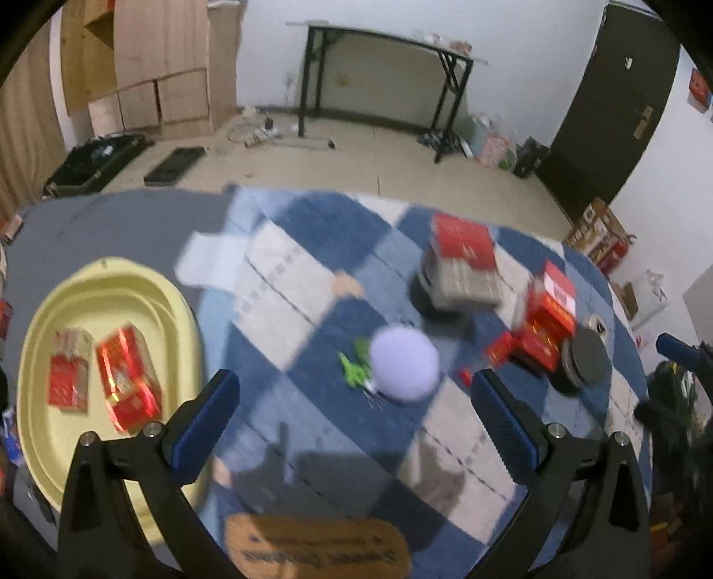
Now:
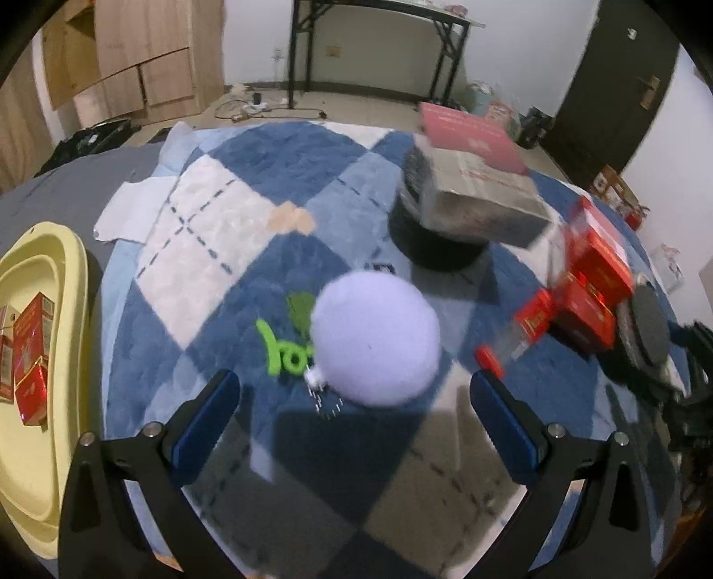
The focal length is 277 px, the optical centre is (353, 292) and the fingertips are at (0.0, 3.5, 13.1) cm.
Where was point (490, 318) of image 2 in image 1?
[470, 351]
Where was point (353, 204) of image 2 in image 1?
[385, 274]
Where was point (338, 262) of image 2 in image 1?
[379, 317]
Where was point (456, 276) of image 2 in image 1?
[449, 324]
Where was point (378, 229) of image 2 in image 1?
[402, 293]
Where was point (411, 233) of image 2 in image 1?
[424, 301]
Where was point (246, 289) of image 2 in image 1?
[322, 333]
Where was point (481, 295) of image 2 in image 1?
[465, 336]
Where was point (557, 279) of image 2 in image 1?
[518, 325]
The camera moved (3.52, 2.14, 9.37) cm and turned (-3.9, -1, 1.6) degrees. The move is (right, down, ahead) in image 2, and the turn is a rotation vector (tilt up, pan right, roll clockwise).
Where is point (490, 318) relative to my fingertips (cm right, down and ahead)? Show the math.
Same point in image 1: (470, 351)
Lens distortion: too large to triangulate
Estimated depth ≈ 14.4 cm
Right of the camera ≈ 7.8 cm
Down from the camera ≈ 1.5 cm
Offset = (right, down, depth) - fingertips = (7.8, 1.5, 14.4) - (0.0, 3.5, 13.1) = (7.8, -2.0, 1.3) cm
If I closed now, would that point be between the fingertips? no
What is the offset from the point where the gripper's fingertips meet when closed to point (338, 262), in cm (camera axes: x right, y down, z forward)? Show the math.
Same point in image 1: (379, 317)
Lens distortion: small
Without the rotation = (379, 317) rotated by (3.9, 1, -1.6) degrees = (384, 297)
Parallax in x = 384 - 338 = 46 px
Pixels from centre = 384 - 353 = 31 px
Depth = (focal length × move right - pixels from centre × move ahead) / parallax = (277 × 3.52 - 31 × 9.37) / 46 = (975.04 - 290.47) / 46 = 684.57 / 46 = 14.9 cm
Right of the camera = (x - centre x) × depth / focal length = (338 - 353) × 14.9 / 277 = -0.8 cm
Down from the camera = (y - centre y) × depth / focal length = (262 - 292) × 14.9 / 277 = -1.6 cm
Offset = (right, down, depth) - fingertips = (-0.8, -1.6, 14.9) - (0.0, 3.5, 13.1) = (-0.8, -5.1, 1.8) cm
If I closed now, would that point be between the fingertips? no
